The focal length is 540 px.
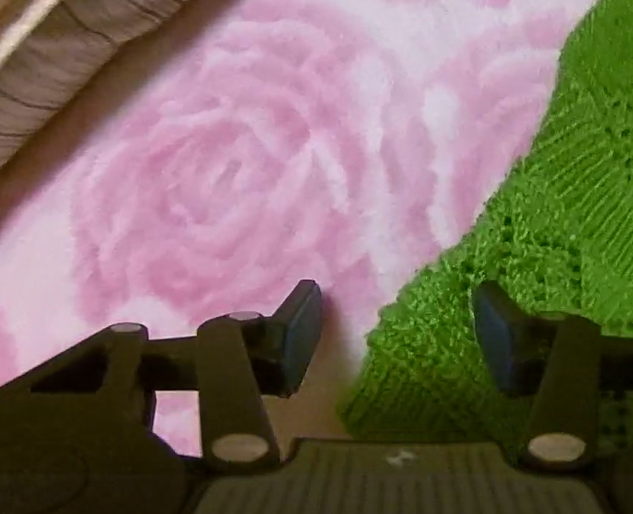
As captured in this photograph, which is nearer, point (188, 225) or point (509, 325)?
point (509, 325)

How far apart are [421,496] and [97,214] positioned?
0.606ft

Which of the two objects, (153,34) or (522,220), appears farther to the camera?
(153,34)

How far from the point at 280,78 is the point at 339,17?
3.5cm

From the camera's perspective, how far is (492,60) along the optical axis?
0.618 feet

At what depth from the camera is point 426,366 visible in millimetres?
151

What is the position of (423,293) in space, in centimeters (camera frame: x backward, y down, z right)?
(-15.4, 1.1, 3.0)

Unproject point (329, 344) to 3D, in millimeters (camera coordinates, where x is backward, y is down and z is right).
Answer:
(-179, 29, 4)

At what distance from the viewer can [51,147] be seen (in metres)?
0.219

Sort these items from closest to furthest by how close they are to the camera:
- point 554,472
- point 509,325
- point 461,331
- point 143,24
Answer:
point 554,472
point 509,325
point 461,331
point 143,24

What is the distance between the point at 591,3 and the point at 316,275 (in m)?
0.155

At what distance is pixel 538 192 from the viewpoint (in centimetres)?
15.8

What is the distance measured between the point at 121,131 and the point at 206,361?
0.152 metres

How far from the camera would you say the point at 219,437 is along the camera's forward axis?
0.071 m

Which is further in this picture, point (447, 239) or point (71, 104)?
point (71, 104)

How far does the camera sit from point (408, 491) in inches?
2.33

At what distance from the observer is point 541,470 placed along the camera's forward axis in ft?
0.196

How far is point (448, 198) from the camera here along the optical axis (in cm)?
18.2

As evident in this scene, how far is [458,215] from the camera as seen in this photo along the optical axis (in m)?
0.180

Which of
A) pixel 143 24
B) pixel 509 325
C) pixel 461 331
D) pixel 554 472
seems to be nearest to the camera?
pixel 554 472

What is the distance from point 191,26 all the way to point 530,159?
5.95 inches

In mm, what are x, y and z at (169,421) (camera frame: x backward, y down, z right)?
(-179, 58, -52)

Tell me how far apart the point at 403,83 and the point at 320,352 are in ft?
0.334
